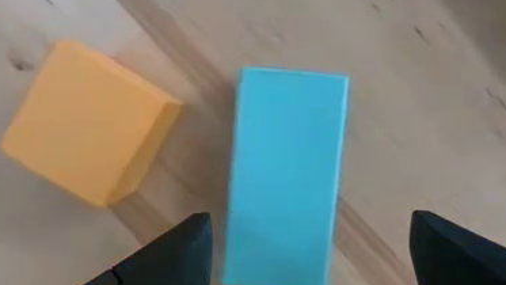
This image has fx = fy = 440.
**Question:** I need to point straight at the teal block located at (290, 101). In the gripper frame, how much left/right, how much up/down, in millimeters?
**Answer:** The gripper should go 6 mm to the left and 29 mm up.

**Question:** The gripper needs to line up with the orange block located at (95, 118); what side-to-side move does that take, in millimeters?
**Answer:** 51 mm to the left.

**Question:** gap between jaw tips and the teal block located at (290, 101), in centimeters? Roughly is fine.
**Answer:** 3 cm in a straight line.

